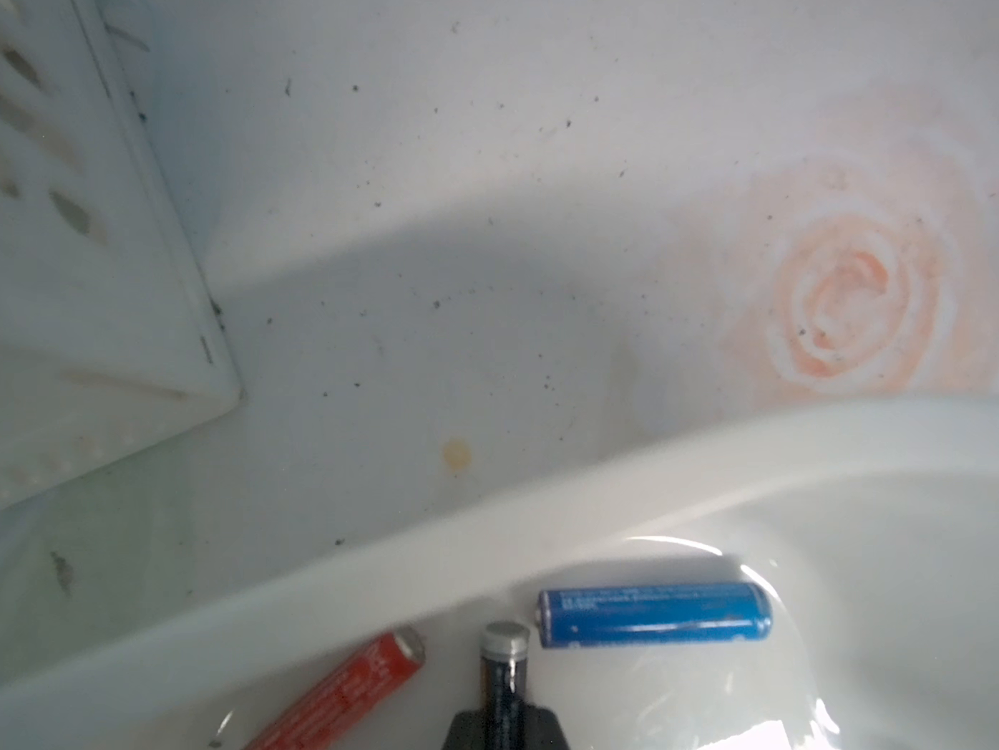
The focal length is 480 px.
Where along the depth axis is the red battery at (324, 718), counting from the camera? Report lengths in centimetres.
8.9cm
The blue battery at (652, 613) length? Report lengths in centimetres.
4.3cm
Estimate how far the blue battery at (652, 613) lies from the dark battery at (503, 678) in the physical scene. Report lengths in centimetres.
2.9cm
